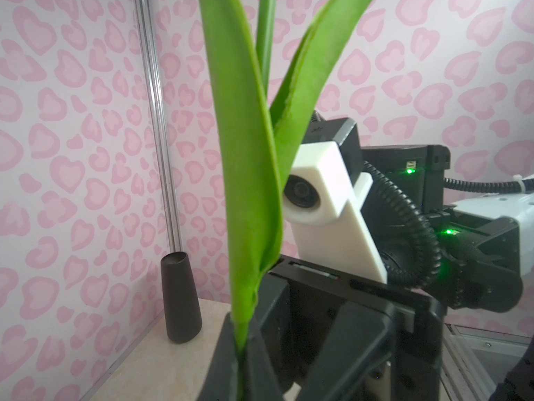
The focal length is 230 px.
<question>For my lab report, what is the width of the dark tapered vessel seen at (180, 301)?</question>
<answer>3.5in</answer>
<question>Tell me the distance between the camera and the dark tapered vessel seen at (180, 301).</question>
<answer>23.9in</answer>
